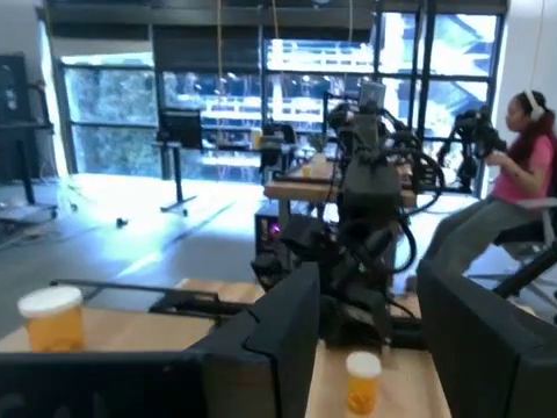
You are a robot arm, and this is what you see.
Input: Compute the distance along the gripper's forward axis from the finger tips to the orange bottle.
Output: About 28.6cm, forward only.
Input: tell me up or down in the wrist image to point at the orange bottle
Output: Camera frame says down.
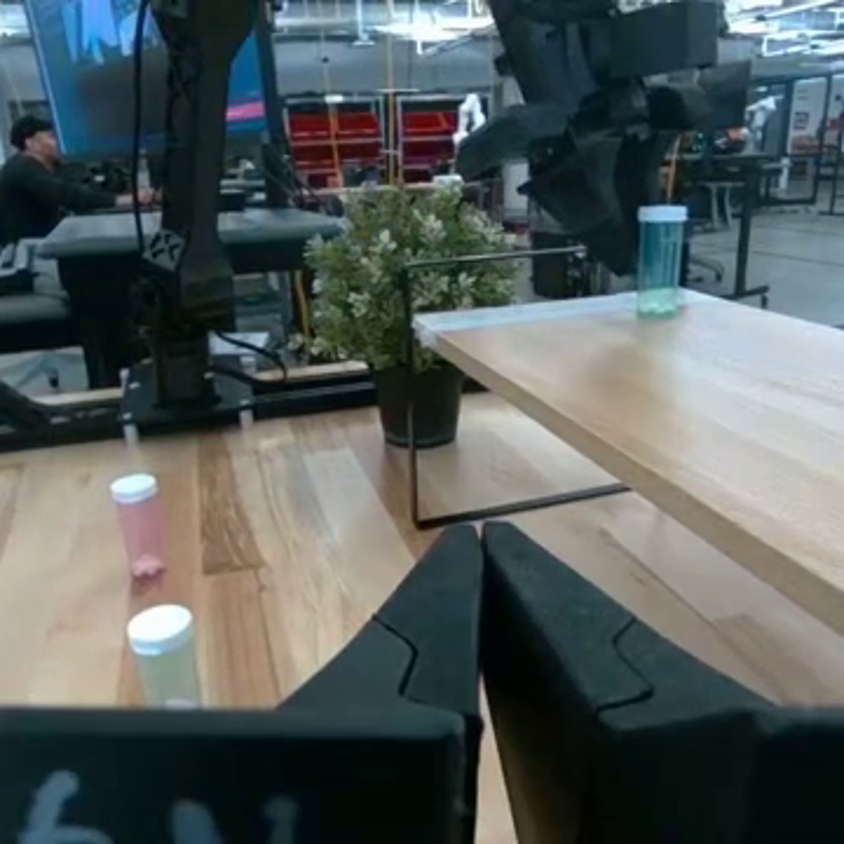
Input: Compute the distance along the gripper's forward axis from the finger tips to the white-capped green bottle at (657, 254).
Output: About 35.2cm, forward only.
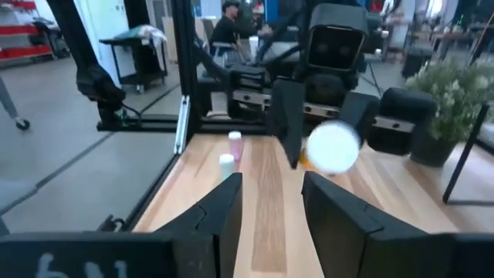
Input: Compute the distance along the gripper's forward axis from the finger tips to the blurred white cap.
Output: About 2.4cm, forward only.
